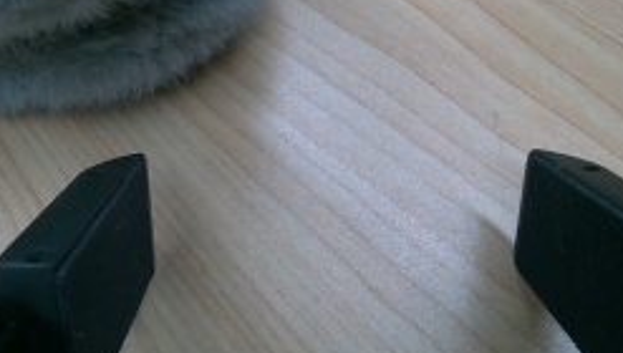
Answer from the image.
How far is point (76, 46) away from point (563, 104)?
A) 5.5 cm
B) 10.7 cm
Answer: B
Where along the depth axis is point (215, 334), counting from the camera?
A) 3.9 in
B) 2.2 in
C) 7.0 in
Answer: A
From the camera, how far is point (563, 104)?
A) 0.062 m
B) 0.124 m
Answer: B
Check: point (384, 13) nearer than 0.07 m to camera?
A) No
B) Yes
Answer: A
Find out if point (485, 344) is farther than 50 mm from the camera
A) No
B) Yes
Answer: B
